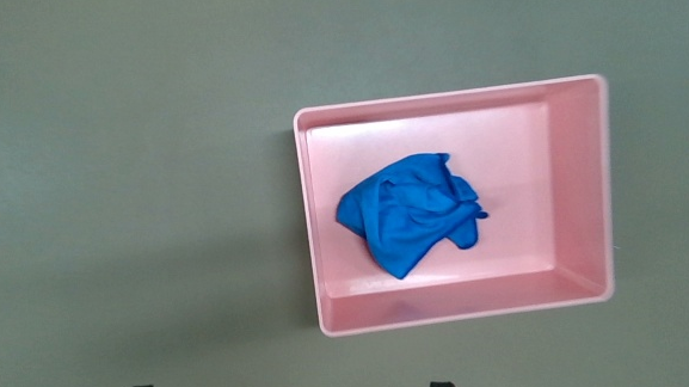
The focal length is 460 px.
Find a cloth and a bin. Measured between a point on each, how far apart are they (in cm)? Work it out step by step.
Cloth: pixel (407, 214), depth ≈ 55.5 cm
Bin: pixel (578, 191), depth ≈ 53.8 cm
Gap in the image plane ≈ 20.0 cm
Depth gap = 55.5 − 53.8 = 1.7 cm
Straight-line distance = √(gap in the image plane² + depth gap²) = √(20.0² + 1.7²) = 20.1 cm
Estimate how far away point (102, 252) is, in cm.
57.8
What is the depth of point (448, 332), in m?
0.607
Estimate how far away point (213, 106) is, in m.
0.556
